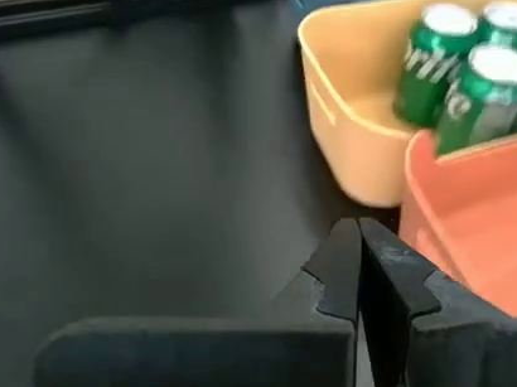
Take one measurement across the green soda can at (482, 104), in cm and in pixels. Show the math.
Physical size ≈ 5.9 cm
Edge pixels: (450, 89), (514, 120)
Size in the image = √((514 − 450)² + (120 − 89)²) = 71 px
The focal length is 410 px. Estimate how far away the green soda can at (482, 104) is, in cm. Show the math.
Depth = focal length × physical size / size in the image = 410 × 5.9 / 71 = 34.1 cm
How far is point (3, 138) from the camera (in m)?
0.428
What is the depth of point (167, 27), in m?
0.583
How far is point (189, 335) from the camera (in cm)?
3.5
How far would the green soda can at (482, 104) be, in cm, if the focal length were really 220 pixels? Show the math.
Depth = focal length × physical size / size in the image = 220 × 5.9 / 71 = 18.3 cm
